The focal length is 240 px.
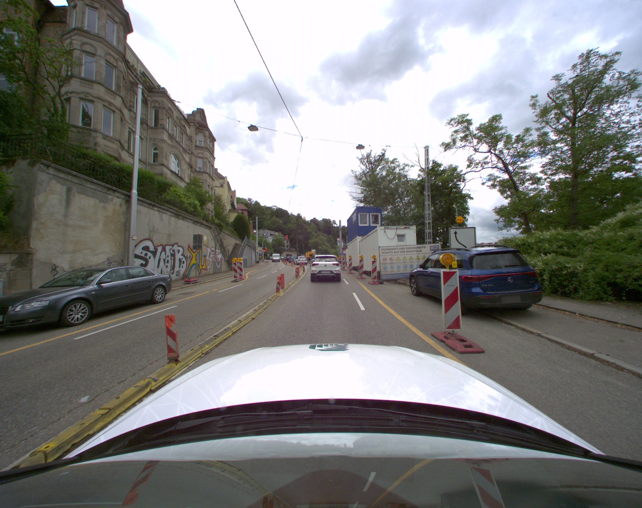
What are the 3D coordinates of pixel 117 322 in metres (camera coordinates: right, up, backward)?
(-5.25, -1.73, -6.05)

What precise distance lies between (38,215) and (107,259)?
2.93m

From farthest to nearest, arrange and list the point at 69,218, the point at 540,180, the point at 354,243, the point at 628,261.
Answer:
the point at 354,243, the point at 540,180, the point at 69,218, the point at 628,261

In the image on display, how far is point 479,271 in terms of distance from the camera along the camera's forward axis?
552cm

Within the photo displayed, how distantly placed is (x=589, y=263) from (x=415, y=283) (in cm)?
455

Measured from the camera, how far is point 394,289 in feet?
34.9

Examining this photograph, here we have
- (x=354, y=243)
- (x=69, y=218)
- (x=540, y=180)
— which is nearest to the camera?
(x=69, y=218)

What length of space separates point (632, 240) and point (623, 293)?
2060mm

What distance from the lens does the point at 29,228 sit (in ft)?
25.8

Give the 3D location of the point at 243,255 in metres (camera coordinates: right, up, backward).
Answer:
(-10.71, -0.33, -31.42)

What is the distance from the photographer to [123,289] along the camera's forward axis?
7.12m

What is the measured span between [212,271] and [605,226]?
76.8 ft

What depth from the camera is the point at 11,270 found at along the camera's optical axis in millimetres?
7377

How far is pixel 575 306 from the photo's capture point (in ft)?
19.0

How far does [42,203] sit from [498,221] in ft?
66.1

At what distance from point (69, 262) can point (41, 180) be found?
289 cm

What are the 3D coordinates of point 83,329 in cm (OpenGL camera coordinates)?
(-571, -177, -566)

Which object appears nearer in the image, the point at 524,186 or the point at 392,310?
the point at 392,310

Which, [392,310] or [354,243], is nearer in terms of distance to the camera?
[392,310]

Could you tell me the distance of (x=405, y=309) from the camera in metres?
6.64

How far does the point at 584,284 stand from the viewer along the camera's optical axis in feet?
20.8

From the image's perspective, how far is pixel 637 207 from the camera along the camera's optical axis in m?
8.41

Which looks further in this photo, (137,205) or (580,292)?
(137,205)
